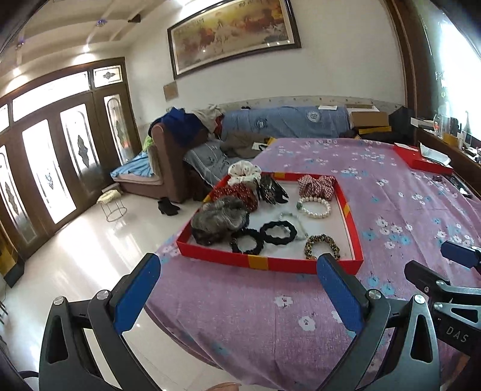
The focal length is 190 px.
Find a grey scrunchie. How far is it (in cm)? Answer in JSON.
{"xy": [221, 221], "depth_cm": 24.5}
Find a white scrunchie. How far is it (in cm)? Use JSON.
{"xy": [243, 170], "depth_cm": 42.9}
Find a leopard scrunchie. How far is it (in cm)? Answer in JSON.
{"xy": [321, 244], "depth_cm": 25.2}
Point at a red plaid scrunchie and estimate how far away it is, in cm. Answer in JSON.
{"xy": [317, 185], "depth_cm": 36.2}
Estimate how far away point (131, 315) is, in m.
0.062
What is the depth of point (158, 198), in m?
2.187
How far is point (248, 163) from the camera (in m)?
0.436
